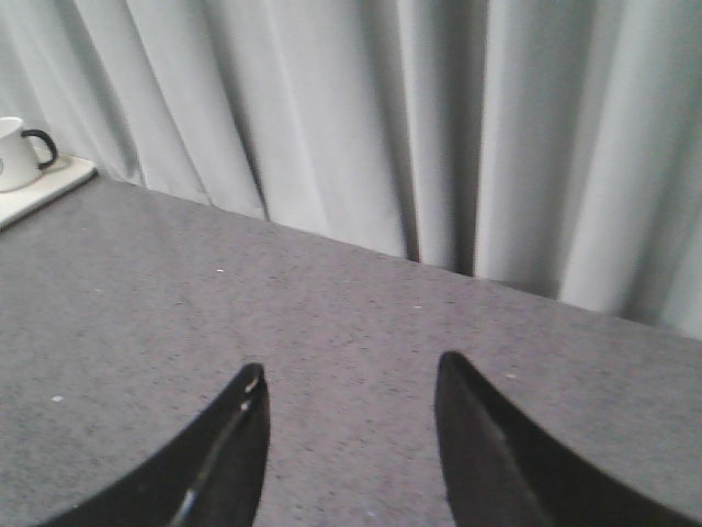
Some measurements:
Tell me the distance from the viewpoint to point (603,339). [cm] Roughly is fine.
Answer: 46
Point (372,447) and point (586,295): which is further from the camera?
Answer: point (586,295)
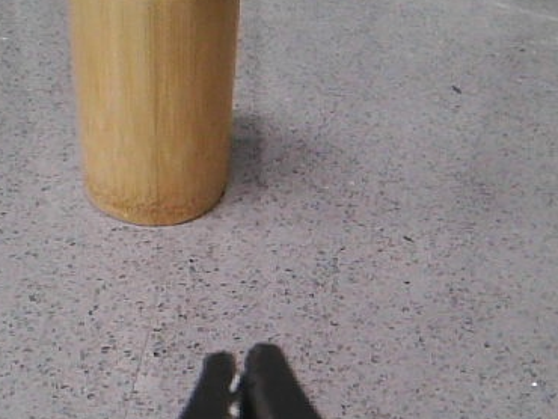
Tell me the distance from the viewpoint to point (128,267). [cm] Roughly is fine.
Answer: 36
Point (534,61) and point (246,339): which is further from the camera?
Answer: point (534,61)
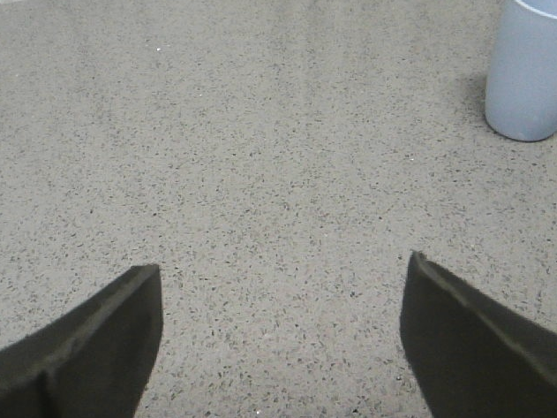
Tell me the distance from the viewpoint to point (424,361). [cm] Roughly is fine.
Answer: 10
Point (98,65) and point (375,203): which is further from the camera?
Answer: point (98,65)
